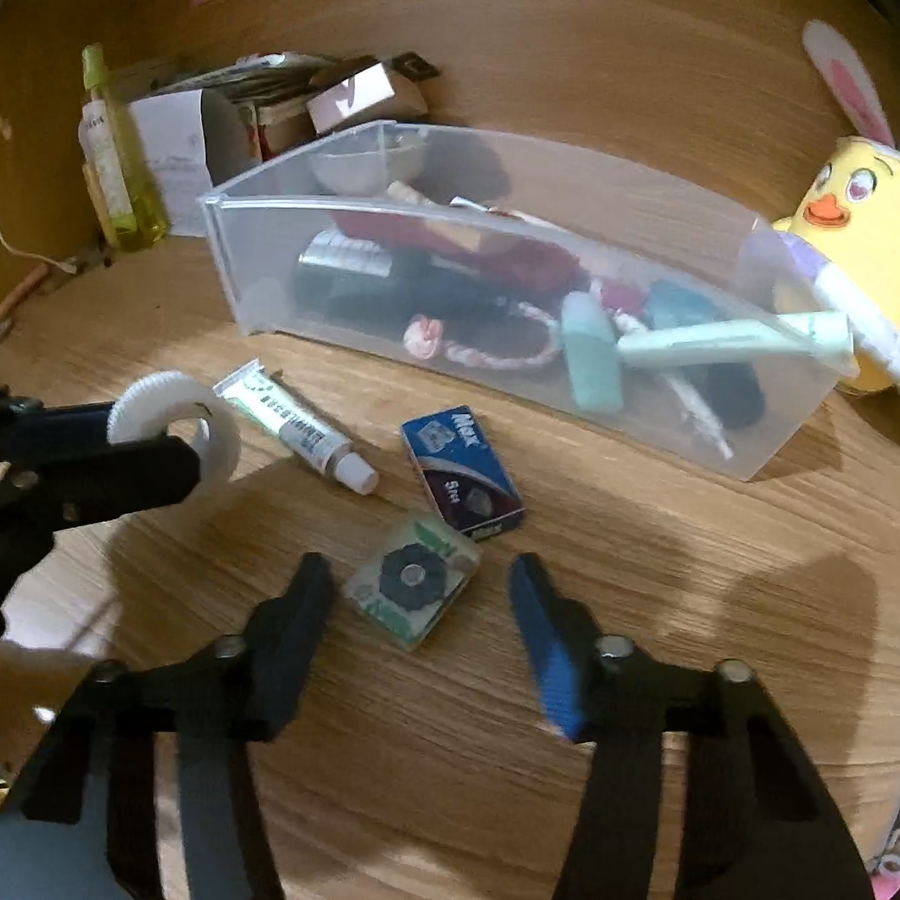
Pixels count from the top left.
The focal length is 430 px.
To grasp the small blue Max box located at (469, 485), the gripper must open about 3 cm.
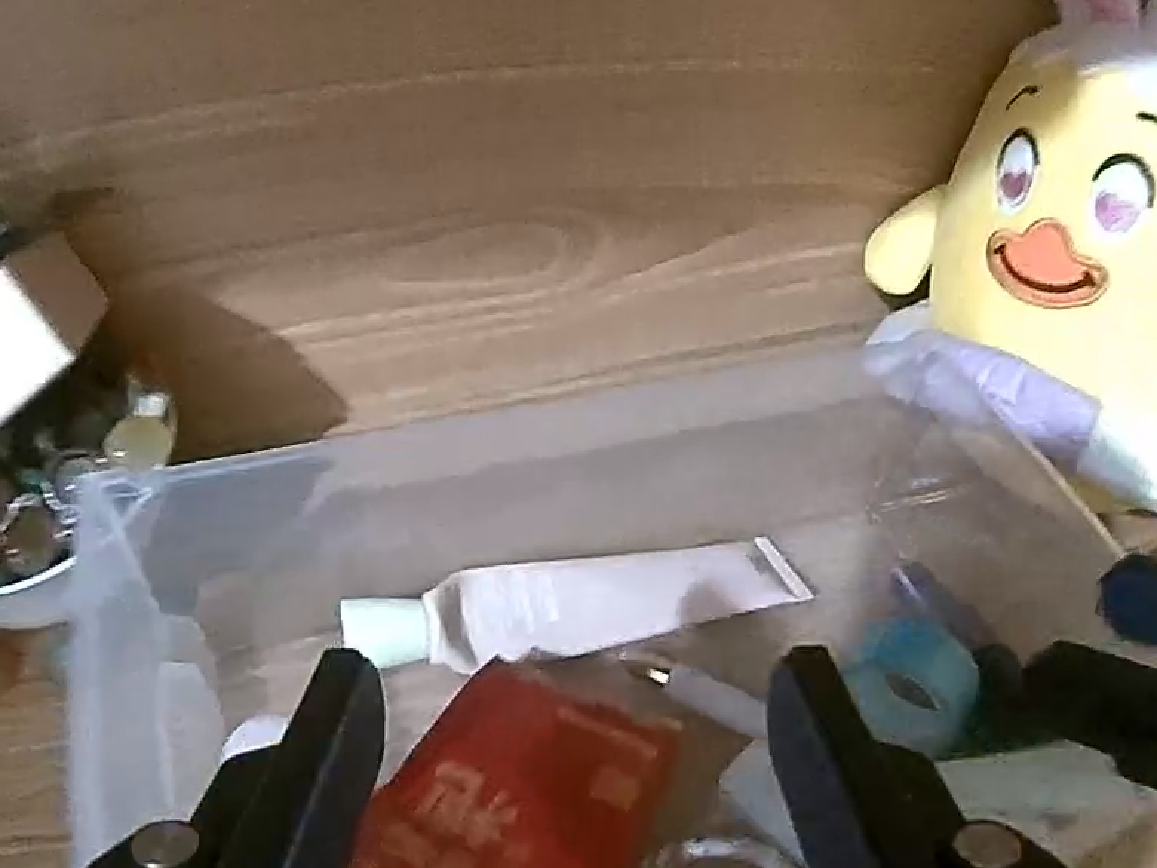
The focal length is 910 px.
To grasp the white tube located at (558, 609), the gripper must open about 3 cm.
